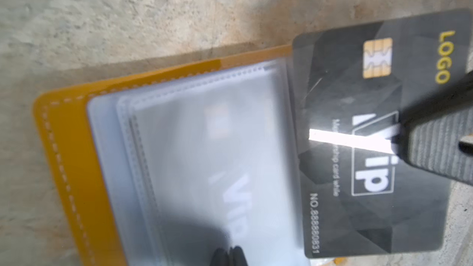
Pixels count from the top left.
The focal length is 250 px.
### how far forward along the tool axis is the black credit card at (340, 188) relative to the finger tips
Measure in centimeters.
1.5 cm

### How far do the fingertips need to slide left or right to match up with the card holder at (66, 150)? Measure in centimeters.
left: 4.8 cm

### need to line the fingers up with the black credit card at (340, 188), which way, left or right?
right

